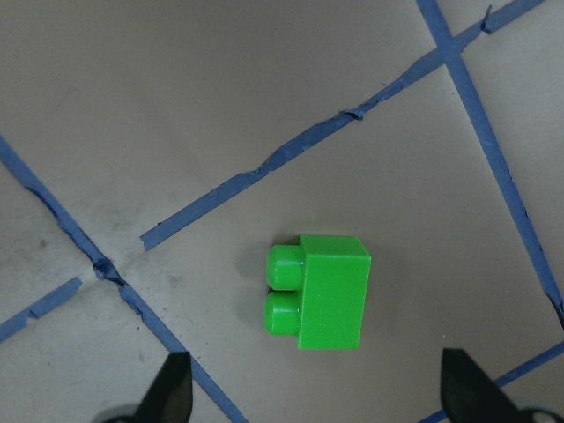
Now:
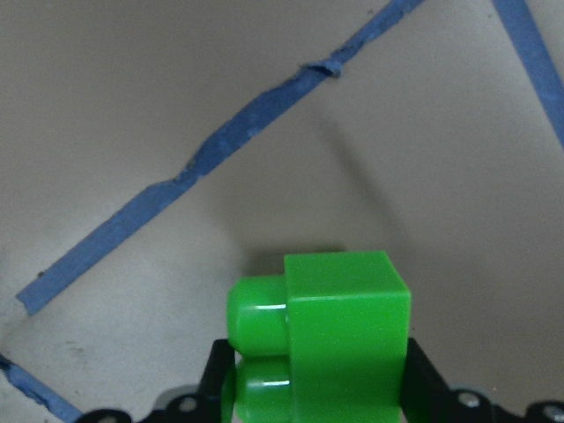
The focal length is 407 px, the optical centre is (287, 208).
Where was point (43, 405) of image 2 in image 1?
[139, 316]
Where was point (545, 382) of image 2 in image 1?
[477, 337]
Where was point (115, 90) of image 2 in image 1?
[228, 114]
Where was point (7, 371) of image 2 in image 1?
[121, 288]
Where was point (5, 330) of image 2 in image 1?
[127, 260]
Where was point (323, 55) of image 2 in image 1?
[354, 106]
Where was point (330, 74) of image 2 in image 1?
[357, 118]
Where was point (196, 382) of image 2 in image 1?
[244, 310]
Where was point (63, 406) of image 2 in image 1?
[152, 318]
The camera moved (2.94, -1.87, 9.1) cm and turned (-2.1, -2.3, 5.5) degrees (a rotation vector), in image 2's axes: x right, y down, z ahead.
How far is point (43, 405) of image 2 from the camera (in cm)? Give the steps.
Same point in image 1: (139, 316)
Lens distortion: small
With the camera's turn undone = (139, 316) rotated by (2.1, 2.3, -5.5) degrees = (169, 311)
Parallax in x = 169 − 43 = 126 px
Pixels from centre = 169 − 287 = -118 px
Depth = (focal length × move right − pixels from centre × move ahead) / parallax = (407 × 2.94 − (-118) × 9.1) / 126 = (1196.58 − (-1073.8)) / 126 = 2270.38 / 126 = 18.0 cm
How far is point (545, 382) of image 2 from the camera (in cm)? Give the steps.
Same point in image 1: (477, 337)
Lens distortion: small
With the camera's turn undone = (477, 337) rotated by (2.1, 2.3, -5.5) degrees = (506, 304)
Parallax in y = 304 − 382 = -78 px
Pixels from centre = 304 − 208 = 96 px
Depth = (focal length × move down − pixels from centre × move ahead) / parallax = (407 × (-1.87) − 96 × 9.1) / (-78) = (-761.09 − 873.6) / (-78) = -1634.69 / (-78) = 21.0 cm
